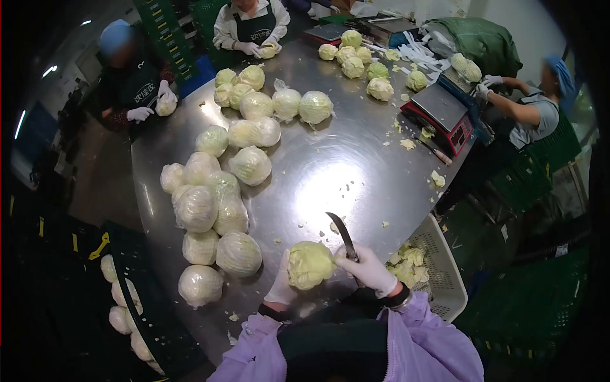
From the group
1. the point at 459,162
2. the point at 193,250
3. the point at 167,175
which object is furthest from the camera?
the point at 459,162

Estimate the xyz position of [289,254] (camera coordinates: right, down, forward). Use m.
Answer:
(-0.040, 0.144, 0.409)

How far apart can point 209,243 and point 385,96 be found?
2.921 feet

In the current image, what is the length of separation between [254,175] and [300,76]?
0.85m

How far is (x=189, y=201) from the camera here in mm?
442

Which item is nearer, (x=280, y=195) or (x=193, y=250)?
(x=193, y=250)

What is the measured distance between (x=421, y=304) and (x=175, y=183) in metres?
0.80

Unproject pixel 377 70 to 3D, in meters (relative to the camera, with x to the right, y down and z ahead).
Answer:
(0.343, -0.575, 0.783)

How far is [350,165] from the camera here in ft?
2.23

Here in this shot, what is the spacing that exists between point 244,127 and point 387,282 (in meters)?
0.65

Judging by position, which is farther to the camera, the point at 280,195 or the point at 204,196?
the point at 280,195

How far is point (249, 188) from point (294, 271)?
1.262 ft

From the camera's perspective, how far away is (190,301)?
417 millimetres

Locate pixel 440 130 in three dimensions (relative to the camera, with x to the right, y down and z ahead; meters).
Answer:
(0.549, -0.240, 0.643)

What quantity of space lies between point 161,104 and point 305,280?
1.09m

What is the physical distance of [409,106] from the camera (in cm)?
70.6

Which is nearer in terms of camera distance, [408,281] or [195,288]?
[195,288]

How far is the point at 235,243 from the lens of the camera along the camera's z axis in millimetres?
479

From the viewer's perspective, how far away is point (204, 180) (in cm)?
59.0

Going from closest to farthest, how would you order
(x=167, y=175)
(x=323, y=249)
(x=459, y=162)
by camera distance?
(x=323, y=249)
(x=167, y=175)
(x=459, y=162)

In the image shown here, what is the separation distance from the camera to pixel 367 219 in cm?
60.3

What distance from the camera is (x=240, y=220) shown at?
553 millimetres

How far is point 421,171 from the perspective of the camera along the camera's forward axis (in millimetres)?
649
